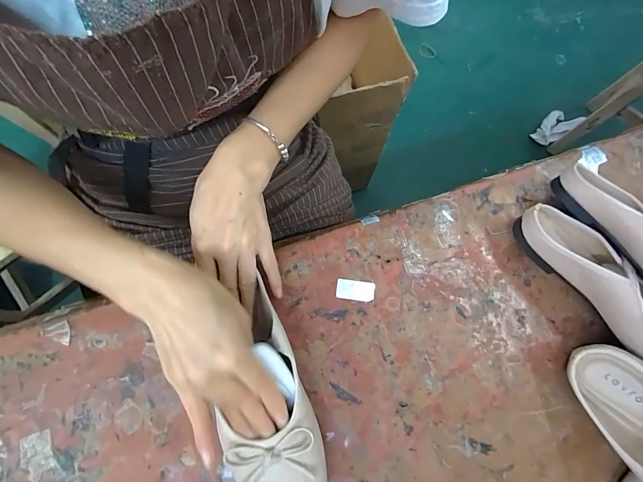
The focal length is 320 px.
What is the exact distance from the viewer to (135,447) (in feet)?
0.971

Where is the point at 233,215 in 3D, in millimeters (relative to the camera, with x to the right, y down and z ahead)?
(-81, -23, 292)

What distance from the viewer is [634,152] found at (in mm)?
401

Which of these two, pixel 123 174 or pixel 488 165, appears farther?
pixel 488 165

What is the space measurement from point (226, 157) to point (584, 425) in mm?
434

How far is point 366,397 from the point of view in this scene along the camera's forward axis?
1.034 ft

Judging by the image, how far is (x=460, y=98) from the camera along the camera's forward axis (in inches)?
50.86

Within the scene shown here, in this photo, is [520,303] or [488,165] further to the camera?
[488,165]

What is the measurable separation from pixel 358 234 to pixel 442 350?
5.92 inches

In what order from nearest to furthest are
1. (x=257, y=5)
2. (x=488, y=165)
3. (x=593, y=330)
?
(x=257, y=5) → (x=593, y=330) → (x=488, y=165)

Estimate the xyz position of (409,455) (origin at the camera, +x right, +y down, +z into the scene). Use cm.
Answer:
(8.4, 20.3, 30.2)

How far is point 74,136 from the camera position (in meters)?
0.350

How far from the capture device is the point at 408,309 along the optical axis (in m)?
0.340

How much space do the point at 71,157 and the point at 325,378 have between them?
0.367m

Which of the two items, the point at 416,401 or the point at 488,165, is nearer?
the point at 416,401

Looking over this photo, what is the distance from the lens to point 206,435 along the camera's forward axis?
0.238 m

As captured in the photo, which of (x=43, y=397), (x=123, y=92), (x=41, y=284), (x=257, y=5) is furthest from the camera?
(x=41, y=284)

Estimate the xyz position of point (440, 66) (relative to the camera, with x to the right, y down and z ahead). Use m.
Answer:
(0.489, -0.719, 1.315)

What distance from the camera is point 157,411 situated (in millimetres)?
307

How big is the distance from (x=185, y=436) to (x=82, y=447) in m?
0.094

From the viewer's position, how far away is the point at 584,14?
1.424 metres

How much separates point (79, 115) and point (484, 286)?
0.390m

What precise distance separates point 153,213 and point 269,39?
0.807ft
